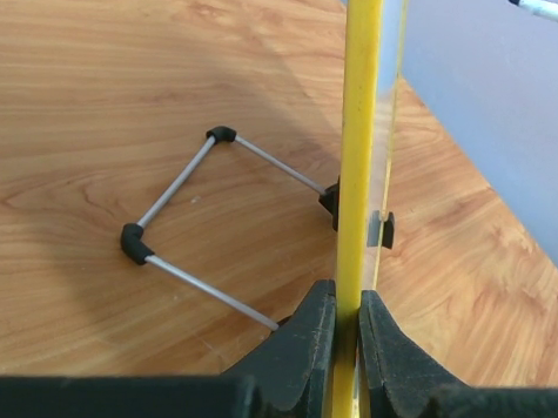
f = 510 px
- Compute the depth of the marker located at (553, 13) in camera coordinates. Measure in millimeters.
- roughly 264 millimetres
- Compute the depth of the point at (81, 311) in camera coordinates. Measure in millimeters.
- roughly 253 millimetres
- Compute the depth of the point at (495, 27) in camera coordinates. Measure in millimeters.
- roughly 742 millimetres
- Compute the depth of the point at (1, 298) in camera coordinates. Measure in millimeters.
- roughly 237 millimetres
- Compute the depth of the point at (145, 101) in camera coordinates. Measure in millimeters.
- roughly 377 millimetres
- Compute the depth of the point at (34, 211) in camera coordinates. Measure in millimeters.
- roughly 273 millimetres
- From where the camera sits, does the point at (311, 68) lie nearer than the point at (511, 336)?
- no
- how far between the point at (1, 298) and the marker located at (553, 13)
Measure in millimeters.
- roughly 309 millimetres
